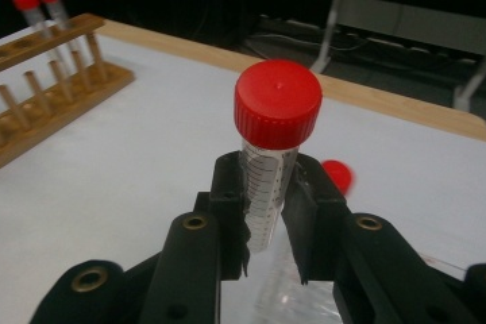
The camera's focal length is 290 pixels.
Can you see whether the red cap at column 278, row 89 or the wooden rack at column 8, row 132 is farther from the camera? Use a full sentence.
Depth comparison of the red cap at column 278, row 89 and the wooden rack at column 8, row 132: the farther is the wooden rack.

